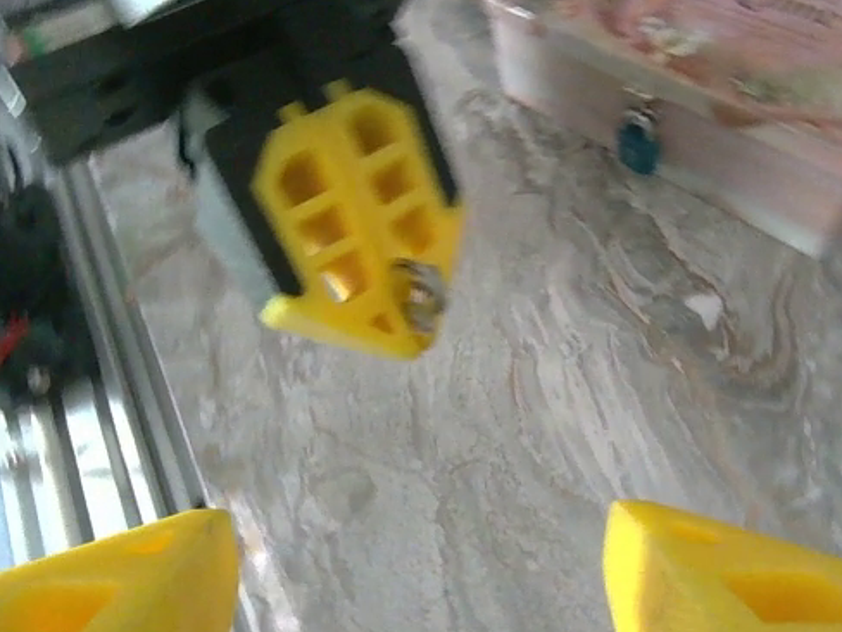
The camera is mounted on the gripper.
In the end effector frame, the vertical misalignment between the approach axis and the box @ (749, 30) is 0.042 metres up.
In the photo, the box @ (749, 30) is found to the right of the gripper.
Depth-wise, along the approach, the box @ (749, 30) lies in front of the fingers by 0.298 metres.
